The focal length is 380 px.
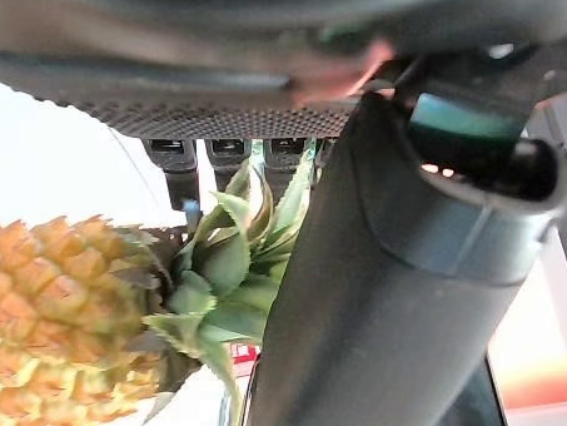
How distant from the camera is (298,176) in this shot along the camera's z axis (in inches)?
4.35

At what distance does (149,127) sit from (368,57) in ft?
0.186

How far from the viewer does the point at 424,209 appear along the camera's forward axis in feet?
0.158

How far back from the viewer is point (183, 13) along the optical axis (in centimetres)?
4.4

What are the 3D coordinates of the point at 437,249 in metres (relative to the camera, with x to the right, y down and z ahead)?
(0.019, 0.005, 0.049)

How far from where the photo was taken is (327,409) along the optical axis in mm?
66

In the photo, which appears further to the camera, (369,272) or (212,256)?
(212,256)

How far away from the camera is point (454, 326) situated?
0.177ft

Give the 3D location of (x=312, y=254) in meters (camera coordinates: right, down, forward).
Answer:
(0.005, 0.007, 0.064)

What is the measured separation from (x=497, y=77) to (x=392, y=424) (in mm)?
57

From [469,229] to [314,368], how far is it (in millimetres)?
34

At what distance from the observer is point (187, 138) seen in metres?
0.103

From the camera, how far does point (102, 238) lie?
4.44 inches

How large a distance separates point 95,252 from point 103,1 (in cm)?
8.8

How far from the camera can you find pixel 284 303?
0.237ft

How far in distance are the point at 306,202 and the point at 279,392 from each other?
0.054 metres

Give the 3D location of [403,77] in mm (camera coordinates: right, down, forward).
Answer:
(16, -19, 56)

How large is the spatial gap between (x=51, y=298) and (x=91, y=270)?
0.045ft

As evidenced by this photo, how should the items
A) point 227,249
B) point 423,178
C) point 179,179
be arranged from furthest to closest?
point 179,179
point 227,249
point 423,178

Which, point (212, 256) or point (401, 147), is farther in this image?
point (212, 256)

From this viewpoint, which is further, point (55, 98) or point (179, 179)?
point (179, 179)

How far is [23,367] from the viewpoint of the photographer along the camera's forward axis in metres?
0.104

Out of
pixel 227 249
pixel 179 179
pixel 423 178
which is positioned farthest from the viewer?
pixel 179 179
